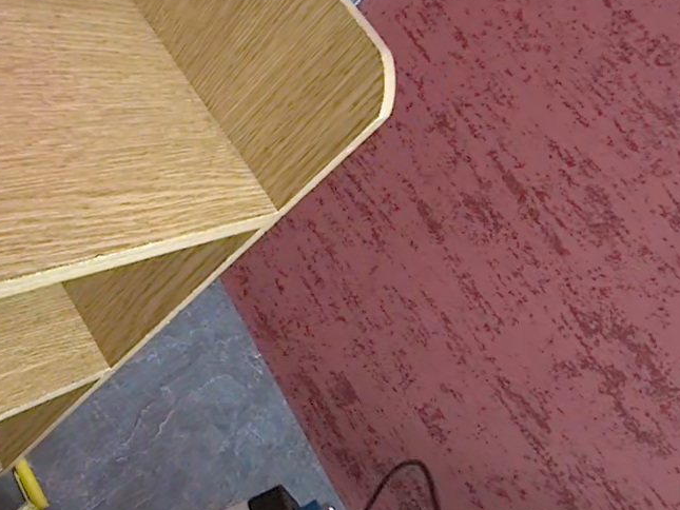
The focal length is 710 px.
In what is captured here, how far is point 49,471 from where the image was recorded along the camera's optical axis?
542 millimetres

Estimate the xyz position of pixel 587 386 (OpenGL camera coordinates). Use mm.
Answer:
(210, -118, -782)

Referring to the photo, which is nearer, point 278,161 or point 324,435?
point 278,161

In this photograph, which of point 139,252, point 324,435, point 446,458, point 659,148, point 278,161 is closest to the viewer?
point 139,252

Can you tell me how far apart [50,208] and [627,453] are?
25.84 inches

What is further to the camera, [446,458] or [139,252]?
[446,458]

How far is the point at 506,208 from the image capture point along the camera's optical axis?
808 mm

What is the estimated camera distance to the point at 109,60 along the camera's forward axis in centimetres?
33.0

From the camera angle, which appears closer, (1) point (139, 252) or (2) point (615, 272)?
(1) point (139, 252)

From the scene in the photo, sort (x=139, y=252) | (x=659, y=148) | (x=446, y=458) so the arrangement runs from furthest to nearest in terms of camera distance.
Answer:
(x=446, y=458), (x=659, y=148), (x=139, y=252)

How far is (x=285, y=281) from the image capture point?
36.42 inches

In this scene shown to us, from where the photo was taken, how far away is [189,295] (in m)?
0.391

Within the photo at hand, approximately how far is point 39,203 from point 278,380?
716 millimetres

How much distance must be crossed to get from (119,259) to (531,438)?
2.042 ft

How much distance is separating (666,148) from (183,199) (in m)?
0.548

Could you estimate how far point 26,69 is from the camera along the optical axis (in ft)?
0.907

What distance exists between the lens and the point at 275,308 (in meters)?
0.932

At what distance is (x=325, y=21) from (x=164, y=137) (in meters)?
0.085

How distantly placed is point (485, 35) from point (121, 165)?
1.929 ft

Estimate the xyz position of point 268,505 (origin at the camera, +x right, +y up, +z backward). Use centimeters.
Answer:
(-4.7, -15.1, -46.4)

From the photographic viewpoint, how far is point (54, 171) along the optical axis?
0.837 feet

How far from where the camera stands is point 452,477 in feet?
2.759

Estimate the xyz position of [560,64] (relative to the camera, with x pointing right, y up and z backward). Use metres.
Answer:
(0.181, 0.161, -0.784)
